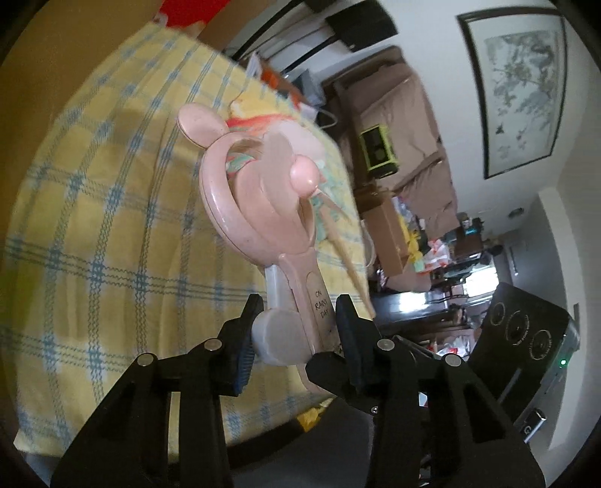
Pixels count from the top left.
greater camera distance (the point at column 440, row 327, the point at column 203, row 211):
the point at column 440, row 327
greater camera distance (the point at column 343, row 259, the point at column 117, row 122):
the point at column 343, row 259
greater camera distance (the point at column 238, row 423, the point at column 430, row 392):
the point at column 238, row 423
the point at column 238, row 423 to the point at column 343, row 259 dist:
234 mm
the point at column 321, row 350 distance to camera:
101 mm
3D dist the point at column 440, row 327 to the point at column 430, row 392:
2446 mm
